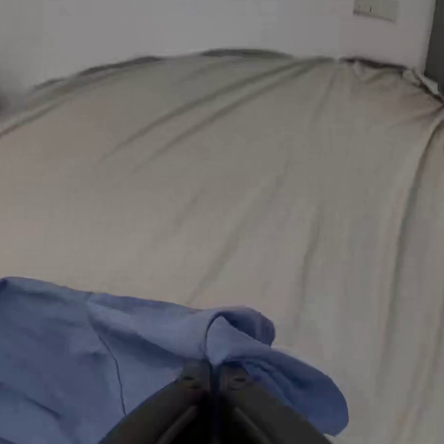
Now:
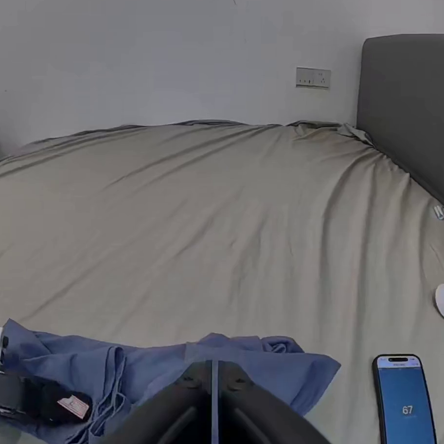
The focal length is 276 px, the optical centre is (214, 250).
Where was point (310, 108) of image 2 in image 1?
[369, 41]
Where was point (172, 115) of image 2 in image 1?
[196, 43]
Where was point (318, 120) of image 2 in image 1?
[379, 58]
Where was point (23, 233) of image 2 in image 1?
[3, 237]
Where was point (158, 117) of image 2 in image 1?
[178, 46]
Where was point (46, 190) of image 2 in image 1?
[35, 163]
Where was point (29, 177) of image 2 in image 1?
[22, 140]
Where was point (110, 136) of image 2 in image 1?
[120, 73]
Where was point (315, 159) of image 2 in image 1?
[382, 121]
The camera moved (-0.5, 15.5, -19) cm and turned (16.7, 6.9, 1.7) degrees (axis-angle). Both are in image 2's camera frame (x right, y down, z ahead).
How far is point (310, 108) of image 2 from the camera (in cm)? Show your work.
In image 1: (369, 41)
Lens distortion: too large to triangulate
Depth ~ 124.6 cm
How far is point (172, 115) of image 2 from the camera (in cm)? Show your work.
In image 1: (196, 43)
Lens distortion: too large to triangulate
Depth ~ 132.1 cm
